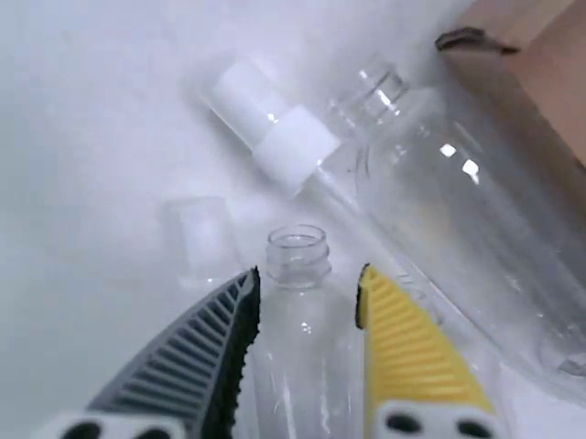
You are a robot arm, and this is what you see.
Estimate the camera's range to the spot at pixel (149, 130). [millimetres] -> 140 millimetres
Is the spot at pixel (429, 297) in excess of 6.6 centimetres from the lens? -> yes
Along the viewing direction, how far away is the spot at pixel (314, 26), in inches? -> 5.0 inches
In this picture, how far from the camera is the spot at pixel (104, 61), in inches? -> 5.3 inches
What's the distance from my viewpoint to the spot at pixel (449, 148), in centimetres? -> 13.6 centimetres
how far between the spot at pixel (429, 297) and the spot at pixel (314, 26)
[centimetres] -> 10.3 centimetres
